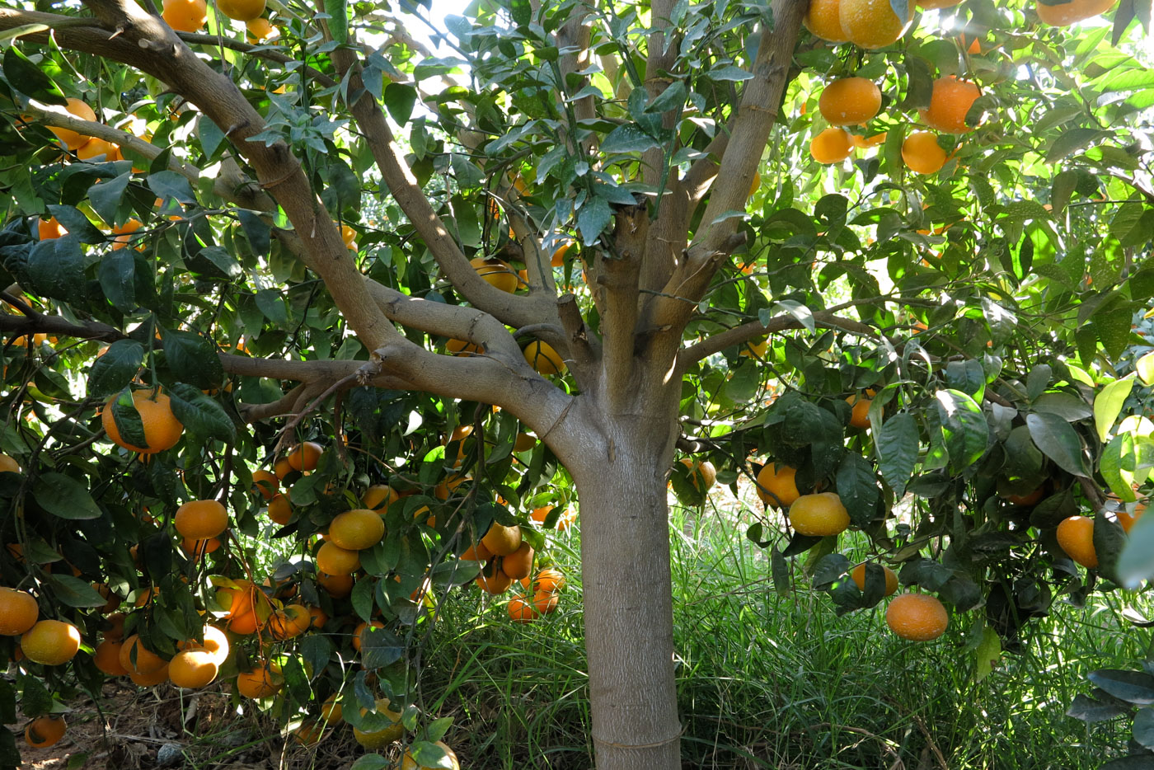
- What's the z-distance of the ripe orange at [150, 421] from the camera, in centimetres? Return JSON.
- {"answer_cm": 107.6}
- Am I right that the green leaf at [961, 427] is closer to the camera than the spot at [634, 532], or not? Return JSON.
- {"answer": true}
- Is it more than 210 cm from the camera to the spot at [609, 255]? Return JSON.
- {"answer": false}
- Taking depth into account, what's the distance between the ripe orange at [150, 421] and the green leaf at [961, 427], in centimetres? Return JSON.
- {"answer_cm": 70.9}
- The spot at [386, 351] is how far from the spot at [609, 255], in centimetres? Return JSON.
- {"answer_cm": 27.7}
- Determine whether the spot at [400, 537] is located at a distance greater than 90 cm from the camera. Return JSON.
- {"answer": true}
- Distance from the spot at [634, 532] to the spot at [400, 537], in centimetres? Return JSON.
- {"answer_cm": 29.3}
- I want to know how far the spot at [386, 351] is from the camera. In centimetres, please. Return JSON.
- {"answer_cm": 121.7}
